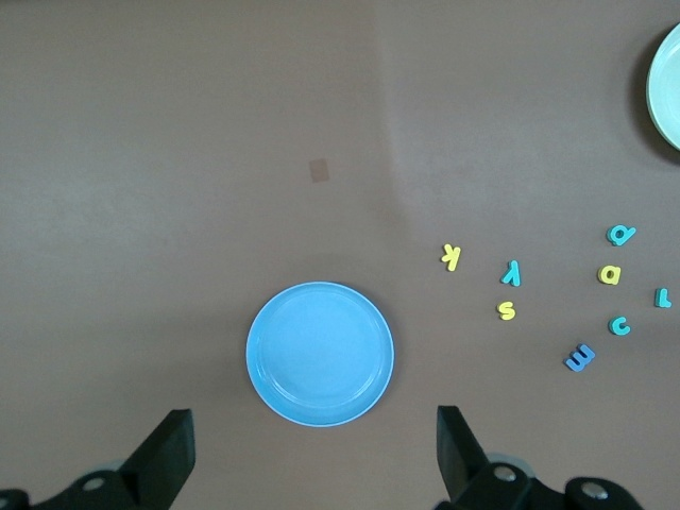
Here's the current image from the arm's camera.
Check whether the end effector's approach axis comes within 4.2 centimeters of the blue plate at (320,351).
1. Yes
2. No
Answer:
2
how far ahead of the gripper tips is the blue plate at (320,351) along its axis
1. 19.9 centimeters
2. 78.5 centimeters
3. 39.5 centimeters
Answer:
3
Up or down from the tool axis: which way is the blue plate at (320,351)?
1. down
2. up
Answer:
1
